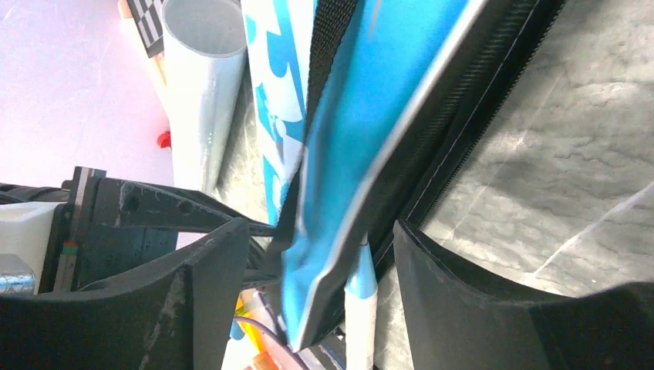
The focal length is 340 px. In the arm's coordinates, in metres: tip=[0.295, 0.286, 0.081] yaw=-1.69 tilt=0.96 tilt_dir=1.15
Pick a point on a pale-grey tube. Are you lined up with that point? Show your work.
Pale-grey tube: at (205, 44)
Spot straight below the gripper: (408, 181)
Offset right in the image ≈ -0.185 m
Offset up in the image ≈ 0.039 m
Image right, in the arm's axes = (cos(yaw), sin(yaw)) = (cos(-1.69), sin(-1.69)) = (-0.119, -0.993)
Image up, in the arm's axes = (-sin(yaw), cos(yaw)) = (0.993, -0.119)
Move = offset right × image right + offset up × image up = -0.185 × (-0.119, -0.993) + 0.039 × (0.993, -0.119) = (0.061, 0.179) m
Goal = tip + move = (0.295, 0.286) + (0.061, 0.179) = (0.356, 0.465) m
Length of the move = √(0.061² + 0.179²) = 0.189 m
Lined up (within 0.02 m)? 0.189 ≥ 0.02, so no
